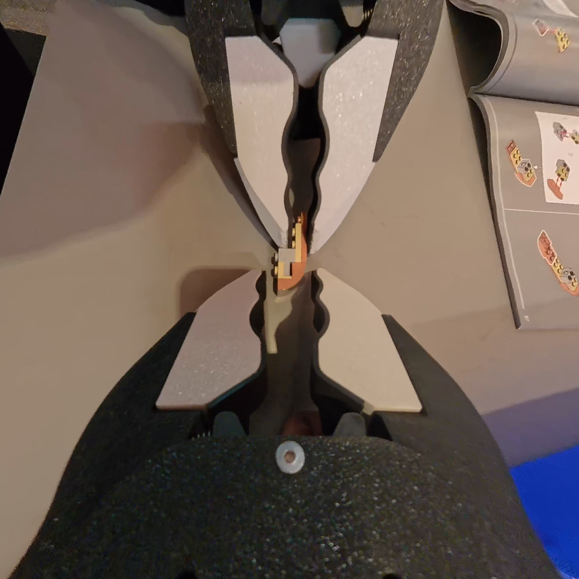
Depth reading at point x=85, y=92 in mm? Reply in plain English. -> The distance from the camera to point x=85, y=92 comes out to 159 millimeters.
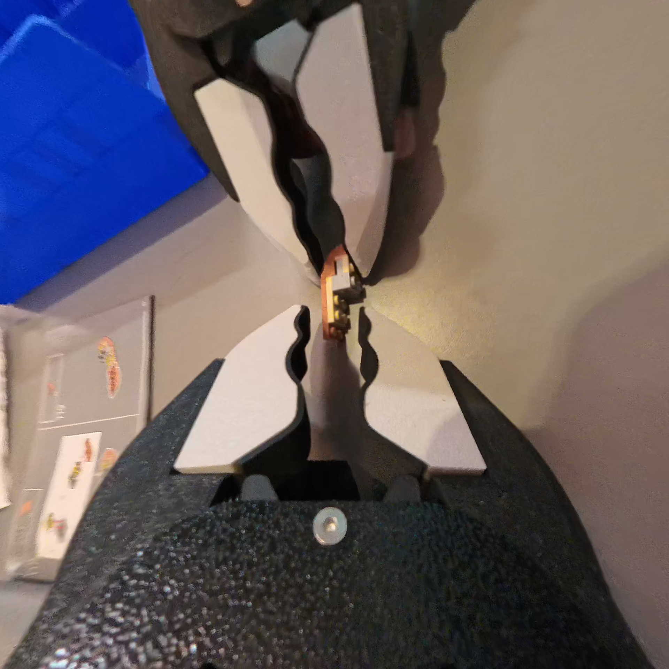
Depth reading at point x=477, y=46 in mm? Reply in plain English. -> The distance from the camera to point x=477, y=46 comes out to 157 millimeters.
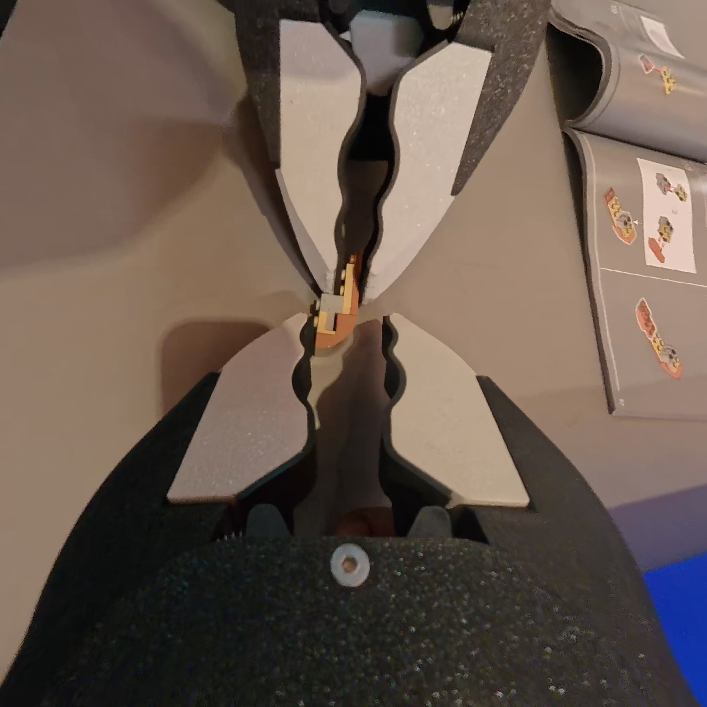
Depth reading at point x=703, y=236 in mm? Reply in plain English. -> The distance from the camera to point x=703, y=236 comes out to 223 millimeters.
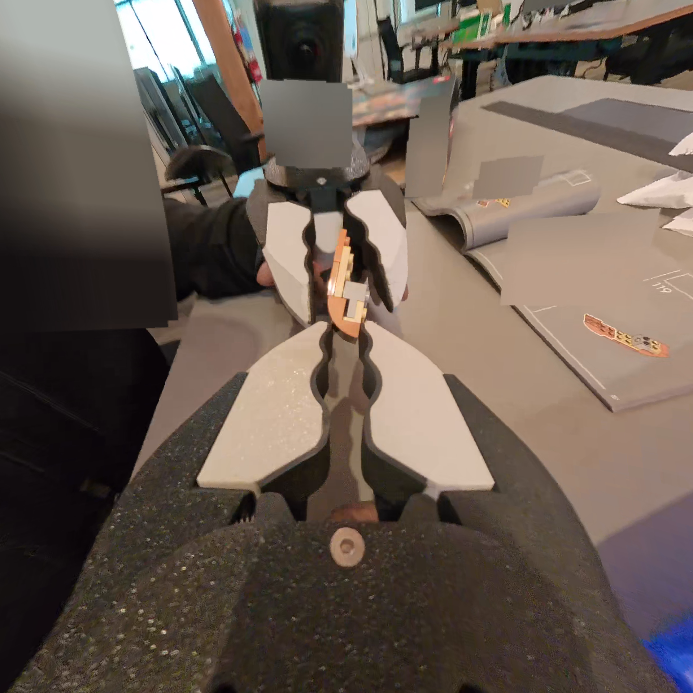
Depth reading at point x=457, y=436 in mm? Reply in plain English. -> The distance from the camera to point x=457, y=436 comes out to 75 millimeters.
